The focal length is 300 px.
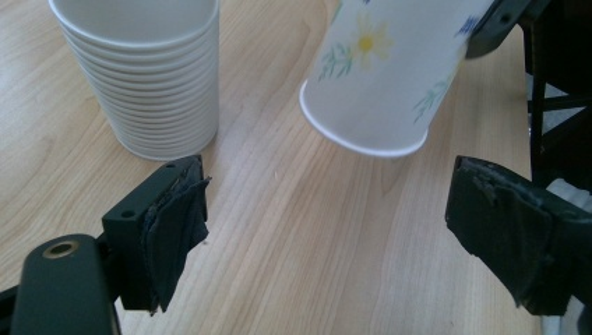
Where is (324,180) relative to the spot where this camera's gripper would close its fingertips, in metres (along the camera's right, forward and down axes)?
(0.011, 0.110, 0.002)

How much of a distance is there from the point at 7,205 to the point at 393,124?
21.5cm

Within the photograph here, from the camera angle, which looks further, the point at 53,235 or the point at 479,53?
the point at 53,235

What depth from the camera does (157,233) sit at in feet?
0.223

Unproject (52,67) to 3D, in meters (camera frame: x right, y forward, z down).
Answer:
(-0.181, 0.223, -0.074)

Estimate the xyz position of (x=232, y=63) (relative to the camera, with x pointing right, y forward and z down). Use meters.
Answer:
(-0.055, 0.262, -0.090)

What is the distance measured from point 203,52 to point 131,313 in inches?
5.55

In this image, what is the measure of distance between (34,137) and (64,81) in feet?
0.164

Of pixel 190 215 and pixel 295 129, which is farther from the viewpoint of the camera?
pixel 295 129

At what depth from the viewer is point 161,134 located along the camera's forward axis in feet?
0.593

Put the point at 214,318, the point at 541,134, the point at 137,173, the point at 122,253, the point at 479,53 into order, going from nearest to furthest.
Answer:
the point at 122,253
the point at 479,53
the point at 214,318
the point at 137,173
the point at 541,134

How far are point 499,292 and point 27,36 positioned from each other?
1.299 feet

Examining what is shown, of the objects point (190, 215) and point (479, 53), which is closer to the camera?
point (190, 215)

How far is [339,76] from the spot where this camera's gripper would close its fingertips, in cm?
5.1

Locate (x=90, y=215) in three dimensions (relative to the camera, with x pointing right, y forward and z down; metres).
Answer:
(-0.122, 0.178, 0.028)

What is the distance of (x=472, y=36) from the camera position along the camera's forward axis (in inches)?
4.54

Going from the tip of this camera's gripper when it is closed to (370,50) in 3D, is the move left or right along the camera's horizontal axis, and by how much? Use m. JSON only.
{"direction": "right", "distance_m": 0.020}

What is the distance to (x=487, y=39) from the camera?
0.380 ft

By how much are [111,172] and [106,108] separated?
0.149 ft

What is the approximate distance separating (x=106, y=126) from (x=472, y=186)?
0.730 feet

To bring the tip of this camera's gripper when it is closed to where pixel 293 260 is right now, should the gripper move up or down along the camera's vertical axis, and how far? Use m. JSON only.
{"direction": "down", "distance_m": 0.051}

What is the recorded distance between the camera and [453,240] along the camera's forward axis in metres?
0.222

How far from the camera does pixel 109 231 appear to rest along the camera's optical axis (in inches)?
2.46

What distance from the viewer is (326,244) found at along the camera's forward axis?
0.200 meters

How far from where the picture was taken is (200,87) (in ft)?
0.546

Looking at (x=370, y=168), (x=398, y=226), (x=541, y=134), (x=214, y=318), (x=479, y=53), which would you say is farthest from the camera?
(x=541, y=134)

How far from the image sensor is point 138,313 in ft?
0.524
